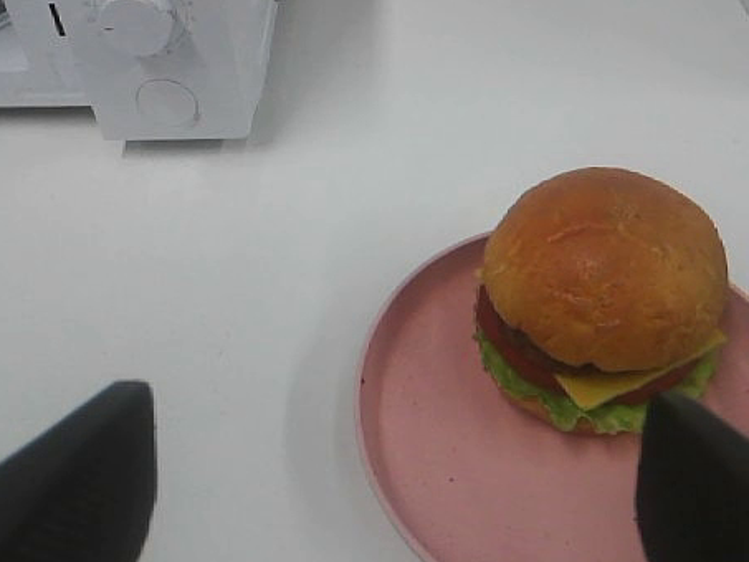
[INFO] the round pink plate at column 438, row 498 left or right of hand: right
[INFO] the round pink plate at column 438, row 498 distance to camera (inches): 14.1
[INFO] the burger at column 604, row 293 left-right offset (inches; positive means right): 3.3
